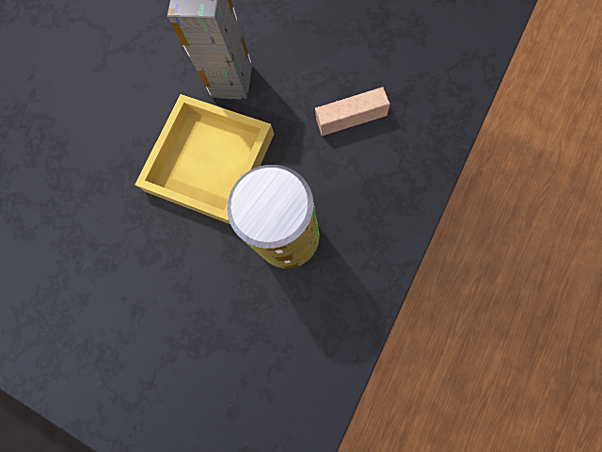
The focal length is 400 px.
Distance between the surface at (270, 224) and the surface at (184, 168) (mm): 192
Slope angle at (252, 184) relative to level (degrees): 0
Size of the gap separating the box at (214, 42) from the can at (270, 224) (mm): 136
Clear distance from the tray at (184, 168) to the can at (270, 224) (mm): 26
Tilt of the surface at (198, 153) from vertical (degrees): 90
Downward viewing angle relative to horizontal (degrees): 76
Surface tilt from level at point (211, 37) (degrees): 90
